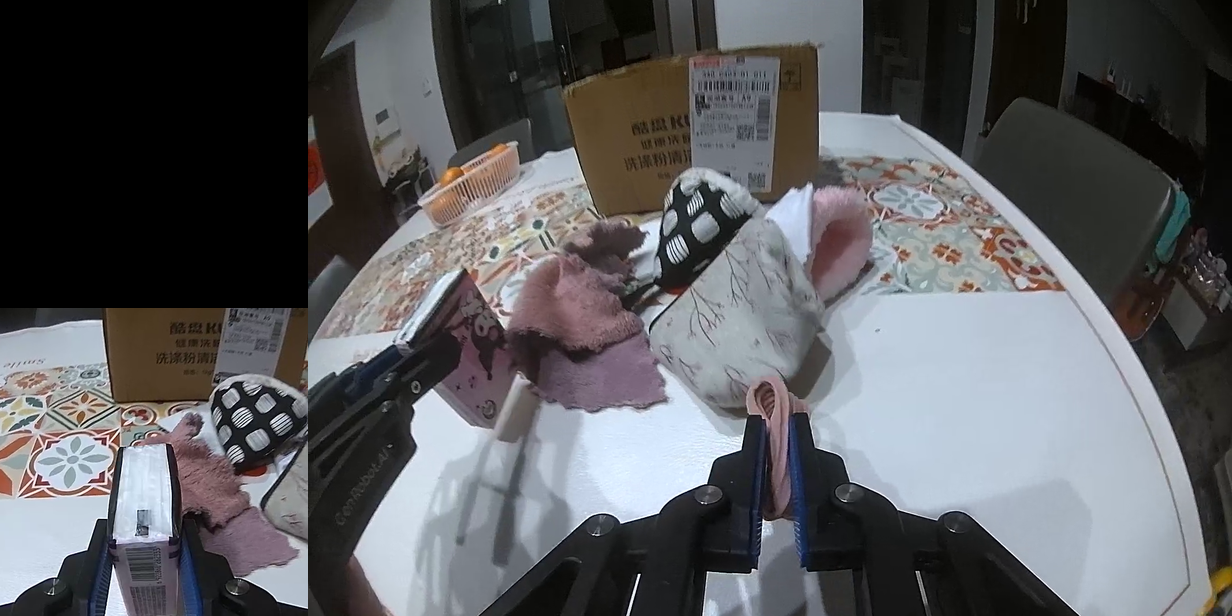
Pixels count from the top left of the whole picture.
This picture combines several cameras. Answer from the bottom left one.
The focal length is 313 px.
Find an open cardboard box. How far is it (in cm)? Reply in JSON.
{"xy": [199, 343], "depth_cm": 31.6}
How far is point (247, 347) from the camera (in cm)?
31.8
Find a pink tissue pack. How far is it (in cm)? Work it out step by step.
Position in the image: (146, 495)
Edges: (110, 532), (179, 530)
Size in the image = √((179 - 110)² + (532 - 530)²) = 69 px
Real size ≈ 2.3 cm
Distance from the camera = focal length · real size / size in the image = 313 · 2.3 / 69 = 10.4 cm
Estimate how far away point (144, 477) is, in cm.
12.0
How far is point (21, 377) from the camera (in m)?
0.453
